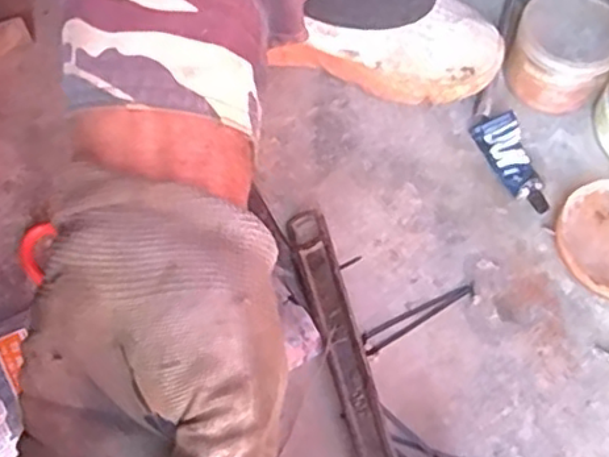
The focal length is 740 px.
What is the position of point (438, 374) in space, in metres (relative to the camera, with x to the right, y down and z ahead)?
(0.095, 0.103, 0.524)

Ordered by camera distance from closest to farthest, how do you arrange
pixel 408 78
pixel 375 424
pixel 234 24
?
1. pixel 234 24
2. pixel 375 424
3. pixel 408 78

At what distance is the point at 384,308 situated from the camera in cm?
54.6

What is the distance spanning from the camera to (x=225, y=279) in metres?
0.23

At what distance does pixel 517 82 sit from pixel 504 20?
0.08 m

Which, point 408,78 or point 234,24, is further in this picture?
point 408,78

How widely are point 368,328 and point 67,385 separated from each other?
0.31 meters

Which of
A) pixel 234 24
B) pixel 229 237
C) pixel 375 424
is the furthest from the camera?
pixel 375 424

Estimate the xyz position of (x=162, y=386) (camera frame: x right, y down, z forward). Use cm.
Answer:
(-4.2, 4.7, 22.2)

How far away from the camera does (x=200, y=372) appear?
21.7cm

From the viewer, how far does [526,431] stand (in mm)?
501

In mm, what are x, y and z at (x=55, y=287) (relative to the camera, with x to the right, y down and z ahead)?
(-81, 19, 245)

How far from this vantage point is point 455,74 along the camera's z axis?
602 mm

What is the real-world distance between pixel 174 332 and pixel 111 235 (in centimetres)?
4.3

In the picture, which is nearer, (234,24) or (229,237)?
(229,237)

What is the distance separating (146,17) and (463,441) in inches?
14.12

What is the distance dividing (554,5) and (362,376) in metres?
0.34

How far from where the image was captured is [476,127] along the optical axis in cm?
61.4

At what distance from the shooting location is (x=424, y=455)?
0.49 m

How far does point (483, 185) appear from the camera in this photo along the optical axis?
0.60 m

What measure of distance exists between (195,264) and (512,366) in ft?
1.15

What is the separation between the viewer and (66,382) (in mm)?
251
